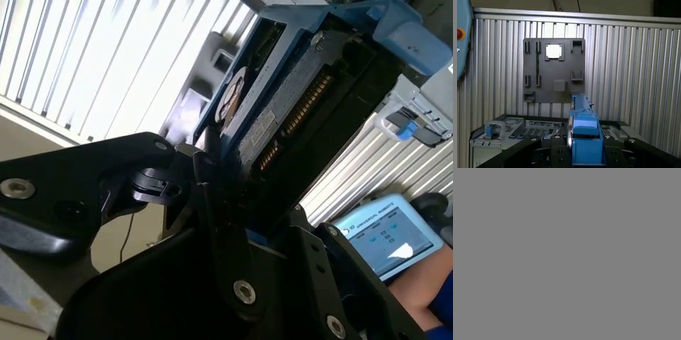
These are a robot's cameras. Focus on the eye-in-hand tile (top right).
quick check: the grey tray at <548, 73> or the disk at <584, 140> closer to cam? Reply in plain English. The disk is closer.
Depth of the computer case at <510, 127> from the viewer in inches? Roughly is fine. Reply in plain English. 15 inches from the camera.
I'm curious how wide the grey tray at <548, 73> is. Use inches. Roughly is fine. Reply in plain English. Looks like 8 inches.
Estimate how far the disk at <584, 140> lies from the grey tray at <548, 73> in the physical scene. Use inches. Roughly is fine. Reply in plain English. They're about 15 inches apart.
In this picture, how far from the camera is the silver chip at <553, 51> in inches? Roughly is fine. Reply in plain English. Roughly 17 inches.
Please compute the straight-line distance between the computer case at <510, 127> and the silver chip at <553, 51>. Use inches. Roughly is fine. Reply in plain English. approx 10 inches
